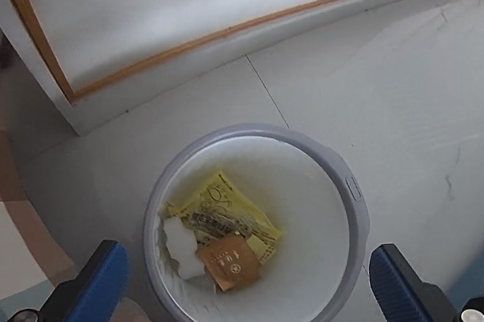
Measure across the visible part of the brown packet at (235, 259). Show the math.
Physical span: about 6.6 cm
Endpoints: (210, 276), (251, 249)
Span in the image = sqrt((251 - 210)^2 + (276 - 249)^2) = 49 px
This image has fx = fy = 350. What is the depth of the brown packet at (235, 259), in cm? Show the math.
Depth = focal length * physical span / span in the image = 350 * 6.6 / 49 = 47.1 cm
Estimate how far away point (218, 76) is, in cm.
55.5
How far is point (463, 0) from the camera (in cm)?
78.1
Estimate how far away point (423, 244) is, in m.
0.592
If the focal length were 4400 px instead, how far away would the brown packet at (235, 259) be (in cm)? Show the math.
Depth = focal length * physical span / span in the image = 4400 * 6.6 / 49 = 592.7 cm
